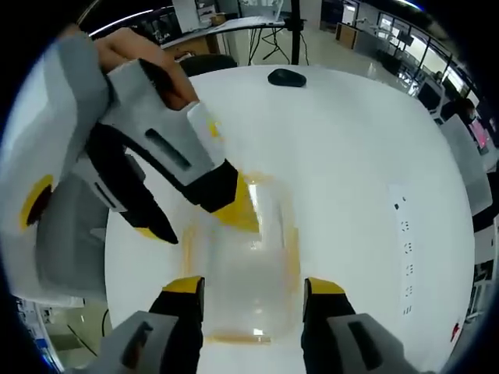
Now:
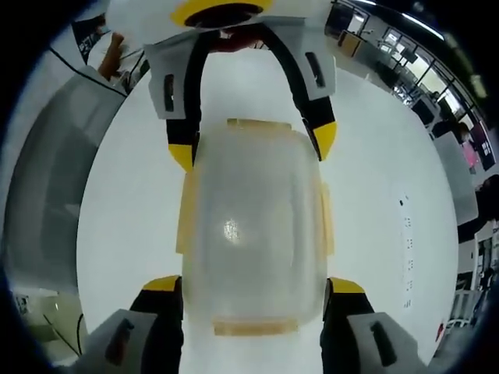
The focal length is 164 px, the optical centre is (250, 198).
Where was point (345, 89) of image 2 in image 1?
[335, 92]
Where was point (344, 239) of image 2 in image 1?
[325, 250]
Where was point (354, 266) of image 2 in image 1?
[337, 275]
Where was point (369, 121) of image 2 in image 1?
[360, 123]
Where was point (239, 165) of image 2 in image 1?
hidden
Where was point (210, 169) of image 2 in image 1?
hidden
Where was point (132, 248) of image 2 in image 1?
[149, 262]
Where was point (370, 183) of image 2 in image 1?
[358, 191]
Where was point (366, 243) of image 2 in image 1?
[351, 252]
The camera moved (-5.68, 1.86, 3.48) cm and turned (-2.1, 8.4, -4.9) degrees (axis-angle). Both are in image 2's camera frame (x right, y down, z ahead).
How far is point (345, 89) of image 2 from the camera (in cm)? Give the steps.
Match in image 1: (335, 92)
Lens distortion: too large to triangulate
Estimated depth ≈ 31.9 cm
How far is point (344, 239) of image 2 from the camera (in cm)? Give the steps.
Match in image 1: (325, 250)
Lens distortion: too large to triangulate
Estimated depth ≈ 19.1 cm
